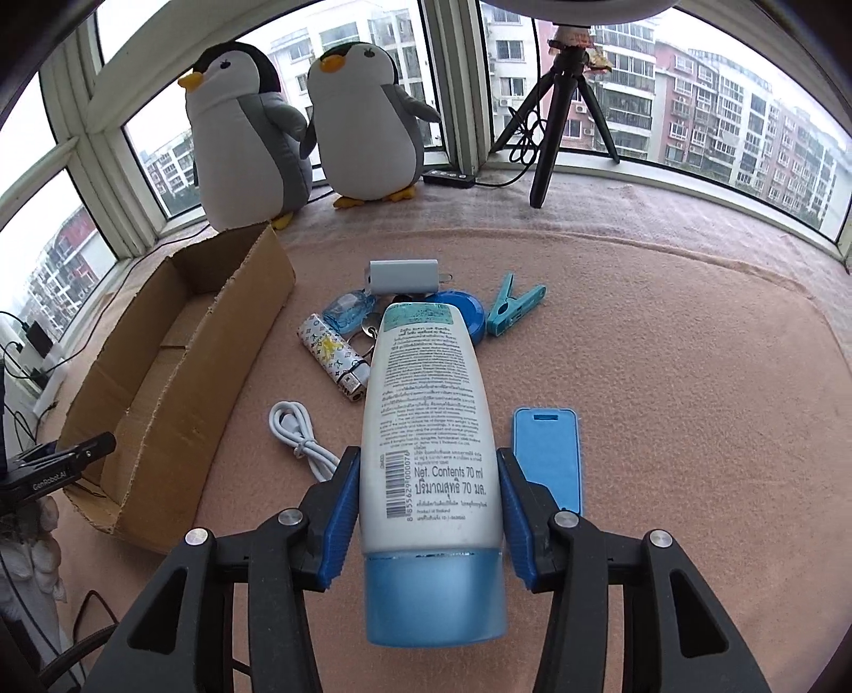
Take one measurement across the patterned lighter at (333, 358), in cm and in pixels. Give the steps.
True size ≈ 2.3 cm
Opposite edges: (323, 367), (350, 344)
Apparent size = sqrt((350 - 323)^2 + (367 - 344)^2) = 35 px
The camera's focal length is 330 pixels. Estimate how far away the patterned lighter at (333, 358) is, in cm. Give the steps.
Distance from the camera = focal length * true size / apparent size = 330 * 2.3 / 35 = 21.7 cm
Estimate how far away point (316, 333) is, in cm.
22.4
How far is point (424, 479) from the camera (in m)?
0.09
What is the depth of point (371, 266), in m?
0.20
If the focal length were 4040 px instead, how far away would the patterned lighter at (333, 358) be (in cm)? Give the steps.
Distance from the camera = focal length * true size / apparent size = 4040 * 2.3 / 35 = 265.5 cm
